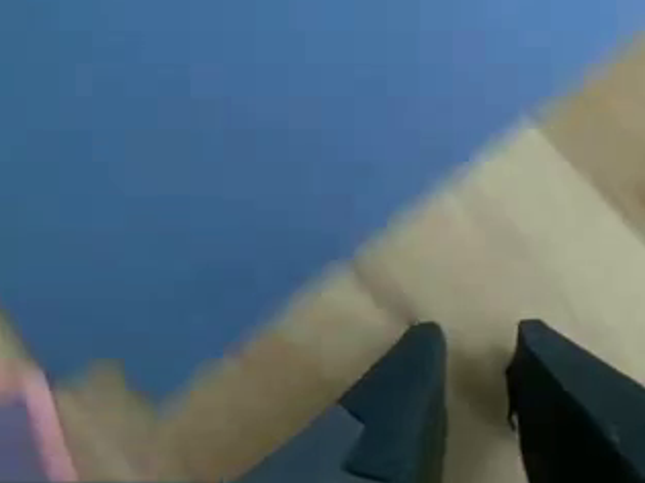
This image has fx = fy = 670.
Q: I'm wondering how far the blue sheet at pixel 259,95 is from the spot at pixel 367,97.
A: The straight-line distance between the spot at pixel 367,97 and the blue sheet at pixel 259,95 is 0.018 metres.
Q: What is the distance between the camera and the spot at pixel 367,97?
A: Measured from the camera, the spot at pixel 367,97 is 0.114 metres away.
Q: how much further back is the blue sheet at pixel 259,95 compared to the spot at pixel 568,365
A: Along the optical axis, the blue sheet at pixel 259,95 is offset behind the spot at pixel 568,365 by 0.033 metres.
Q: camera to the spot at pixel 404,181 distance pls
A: Along the camera's viewing axis, the spot at pixel 404,181 is 0.111 metres out.
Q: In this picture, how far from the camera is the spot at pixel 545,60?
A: The depth of the spot at pixel 545,60 is 0.116 metres.
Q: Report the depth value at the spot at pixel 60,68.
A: As far as I can tell, the spot at pixel 60,68 is 0.115 metres from the camera.
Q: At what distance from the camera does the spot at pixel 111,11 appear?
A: The camera is separated from the spot at pixel 111,11 by 0.117 metres.
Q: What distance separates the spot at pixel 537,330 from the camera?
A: The picture puts the spot at pixel 537,330 at a depth of 0.095 metres.
